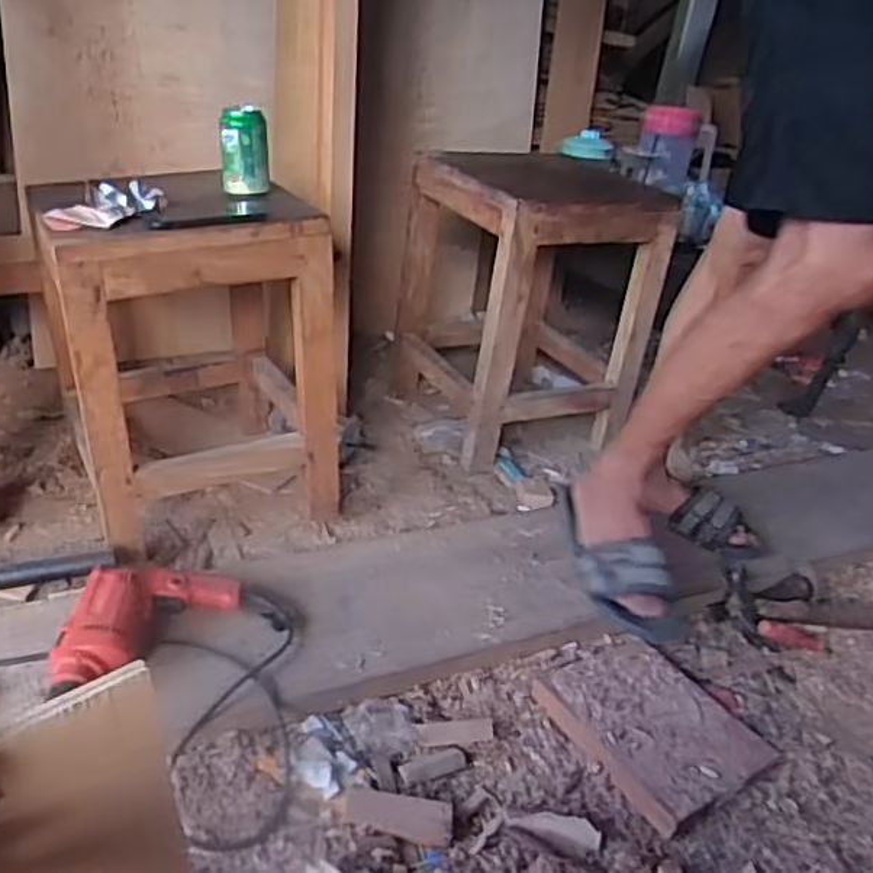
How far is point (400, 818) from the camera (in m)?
0.865
